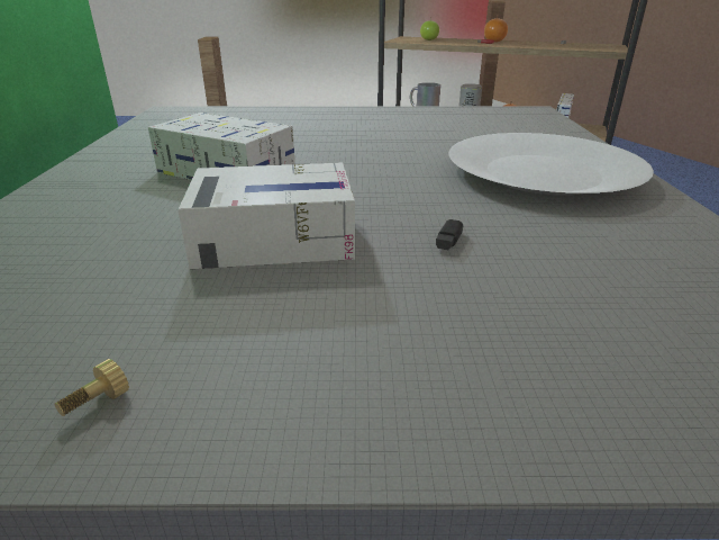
the bolt located at [103, 384] ↔ the box located at [267, 215] distance (inches): 7.7
camera range to the box located at [267, 215] (inches): 17.6
the plate located at [551, 163] z distance from camera (inches): 28.3
depth of the bolt located at [103, 384] (inches): 12.2
